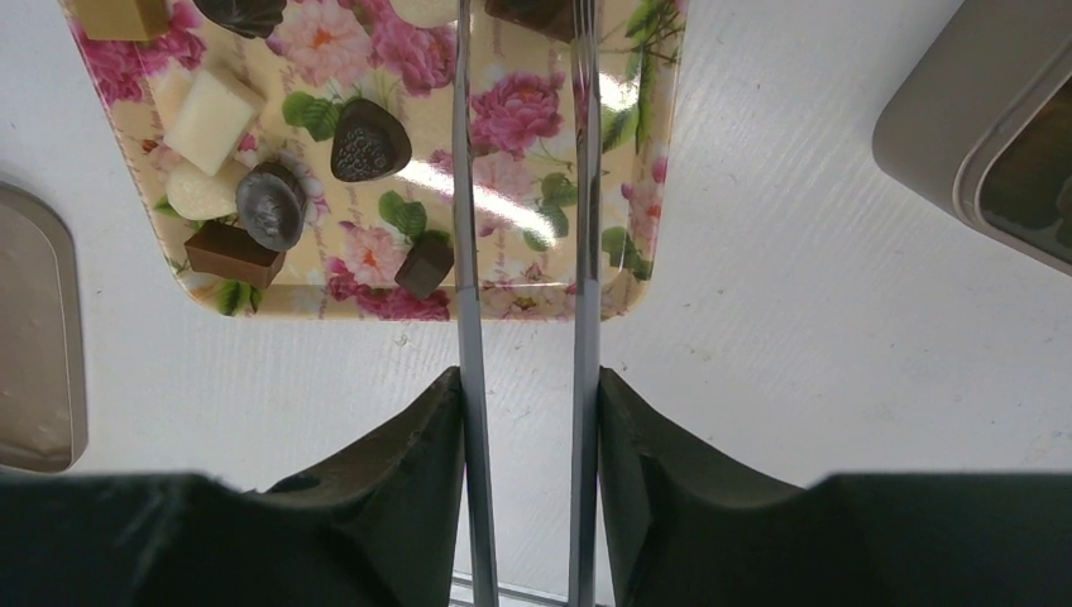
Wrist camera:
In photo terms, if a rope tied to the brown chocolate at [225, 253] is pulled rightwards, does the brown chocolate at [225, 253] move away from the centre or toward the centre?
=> toward the centre
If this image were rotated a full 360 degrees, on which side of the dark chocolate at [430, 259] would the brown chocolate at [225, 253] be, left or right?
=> left
